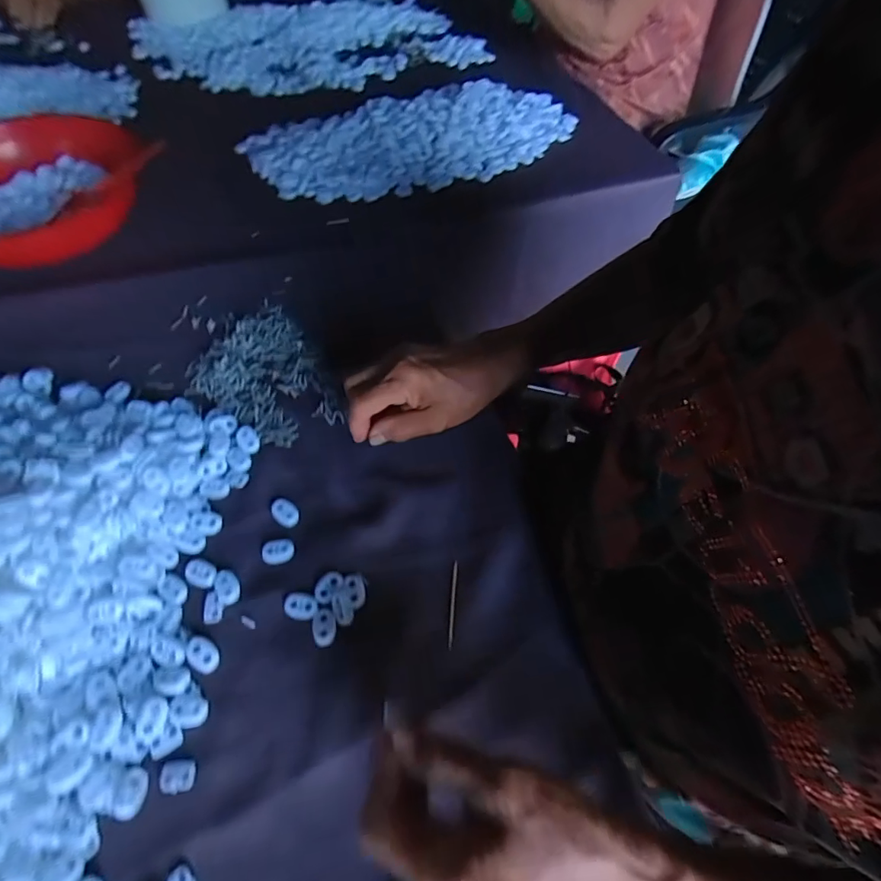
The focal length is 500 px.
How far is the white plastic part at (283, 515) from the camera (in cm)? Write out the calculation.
Endpoints: (284, 499), (284, 527)
Physical size ≈ 2.2 cm
Apparent size = 527 − 499 = 28 px
Depth = focal length × physical size / apparent size = 500 × 2.2 / 28 = 39.3 cm
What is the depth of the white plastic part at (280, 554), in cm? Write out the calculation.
Endpoints: (261, 551), (294, 551)
Physical size ≈ 2.4 cm
Apparent size = 294 − 261 = 33 px
Depth = focal length × physical size / apparent size = 500 × 2.4 / 33 = 36.4 cm
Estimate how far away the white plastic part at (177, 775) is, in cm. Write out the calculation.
Endpoints: (158, 777), (196, 777)
Physical size ≈ 2.1 cm
Apparent size = 196 − 158 = 38 px
Depth = focal length × physical size / apparent size = 500 × 2.1 / 38 = 27.6 cm
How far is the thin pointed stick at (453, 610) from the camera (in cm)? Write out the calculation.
Endpoints: (455, 561), (450, 648)
Physical size ≈ 6.1 cm
Apparent size = √((455 − 450)² + (648 − 561)²) = 87 px
Depth = focal length × physical size / apparent size = 500 × 6.1 / 87 = 35.1 cm
